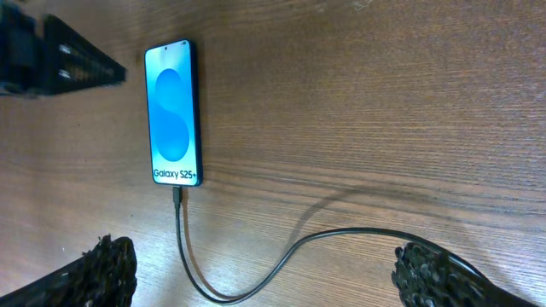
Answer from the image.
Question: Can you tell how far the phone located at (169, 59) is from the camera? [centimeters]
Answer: 30.3

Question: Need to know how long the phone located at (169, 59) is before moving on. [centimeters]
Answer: 15.6

